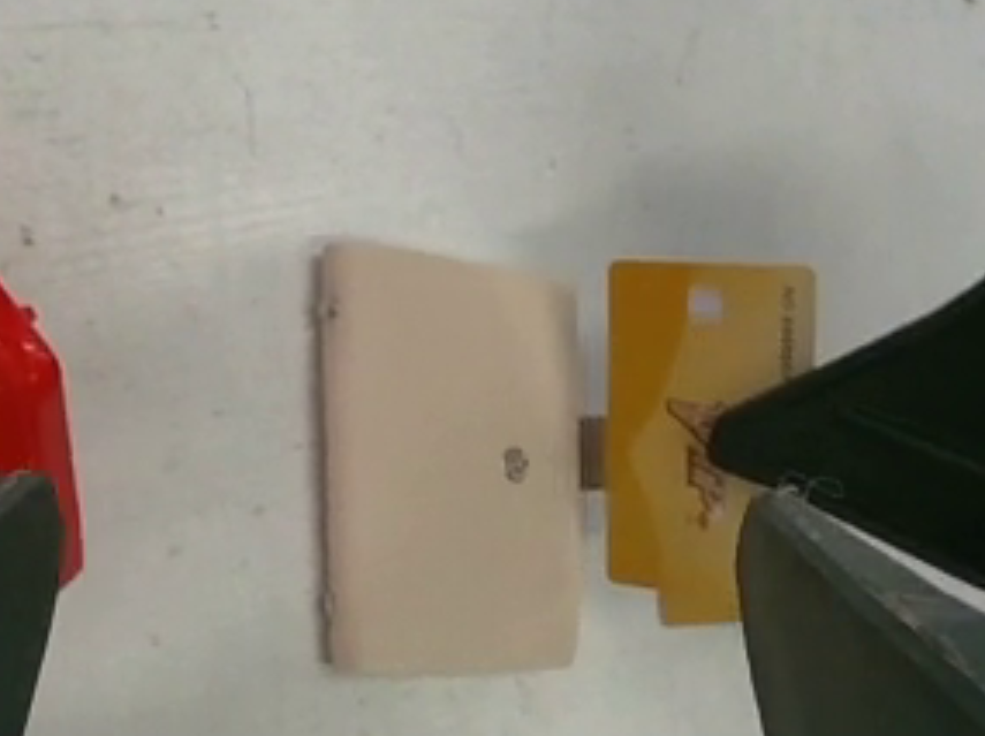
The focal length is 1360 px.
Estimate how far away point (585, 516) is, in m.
0.39
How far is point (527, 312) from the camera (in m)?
0.36
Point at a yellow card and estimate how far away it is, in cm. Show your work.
Pixel: (703, 336)
Opposite edges: (706, 620), (712, 265)
Size in pixels = √((712 - 706)² + (620 - 265)²) = 355 px
True size ≈ 8.8 cm
Depth = focal length × true size / size in pixels = 1360 × 8.8 / 355 = 33.7 cm
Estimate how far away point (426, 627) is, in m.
0.33
